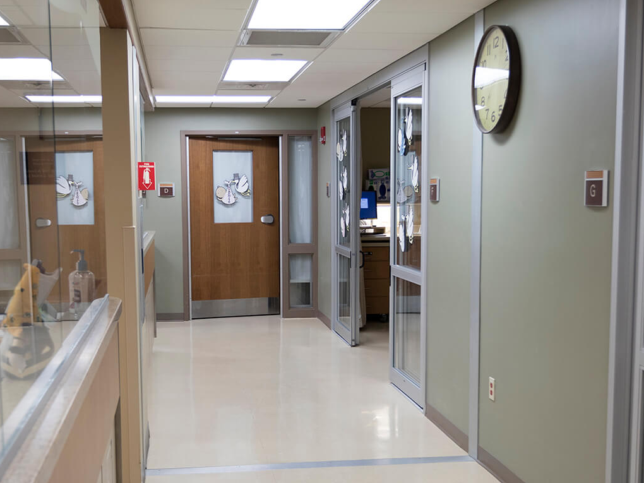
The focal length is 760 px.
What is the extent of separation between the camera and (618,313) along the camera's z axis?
2875mm

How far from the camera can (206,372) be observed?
6277mm

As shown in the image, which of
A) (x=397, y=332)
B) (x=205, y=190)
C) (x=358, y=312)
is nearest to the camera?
(x=397, y=332)

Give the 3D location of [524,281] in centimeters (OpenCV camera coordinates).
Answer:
(96, 19, 366)

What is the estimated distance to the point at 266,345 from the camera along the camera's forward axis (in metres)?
7.44

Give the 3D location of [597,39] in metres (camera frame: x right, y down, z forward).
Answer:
(1.07, -0.78, 3.05)

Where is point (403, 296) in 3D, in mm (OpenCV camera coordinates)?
(626, 425, 5873)

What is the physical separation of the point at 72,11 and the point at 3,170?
0.72m

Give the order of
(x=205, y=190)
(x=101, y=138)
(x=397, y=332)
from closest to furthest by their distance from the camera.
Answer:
1. (x=101, y=138)
2. (x=397, y=332)
3. (x=205, y=190)

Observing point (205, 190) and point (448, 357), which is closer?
point (448, 357)

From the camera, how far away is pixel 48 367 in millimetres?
1679

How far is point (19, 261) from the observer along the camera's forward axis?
1576 millimetres

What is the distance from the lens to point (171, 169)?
8899 mm

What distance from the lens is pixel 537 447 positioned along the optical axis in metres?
3.53

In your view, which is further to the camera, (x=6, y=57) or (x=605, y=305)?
(x=605, y=305)

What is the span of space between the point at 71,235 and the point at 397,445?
2822 mm

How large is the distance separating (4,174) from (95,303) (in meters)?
1.22

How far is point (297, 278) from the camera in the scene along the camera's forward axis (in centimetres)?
918

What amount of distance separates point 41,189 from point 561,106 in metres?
2.33

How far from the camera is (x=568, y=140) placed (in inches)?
129

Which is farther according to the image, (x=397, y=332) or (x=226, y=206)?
(x=226, y=206)

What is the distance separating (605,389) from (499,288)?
1057 mm

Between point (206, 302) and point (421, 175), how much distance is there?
14.9ft
